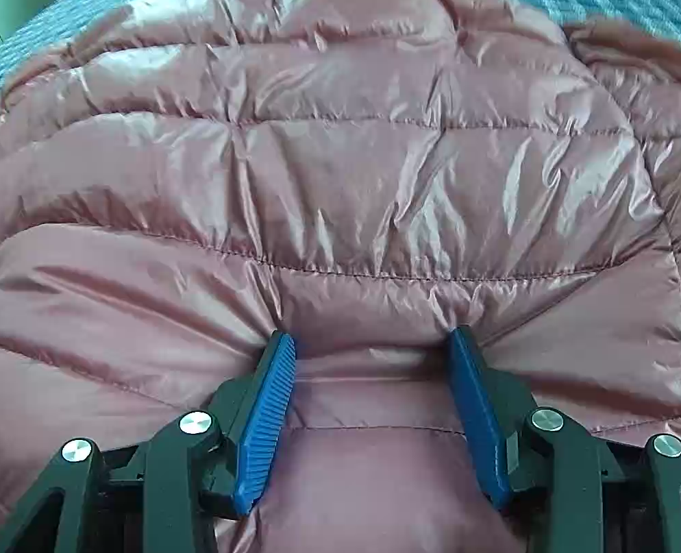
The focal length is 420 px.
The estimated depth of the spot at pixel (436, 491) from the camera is 9.3cm.
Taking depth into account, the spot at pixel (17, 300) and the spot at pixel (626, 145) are 22.8cm apart.
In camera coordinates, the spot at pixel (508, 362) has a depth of 11.0cm.
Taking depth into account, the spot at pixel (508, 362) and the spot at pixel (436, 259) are 3.7cm apart.
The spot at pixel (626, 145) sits 12.7cm from the camera.
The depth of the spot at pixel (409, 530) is 8.6cm.
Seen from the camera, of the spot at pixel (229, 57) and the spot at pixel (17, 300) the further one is the spot at pixel (229, 57).
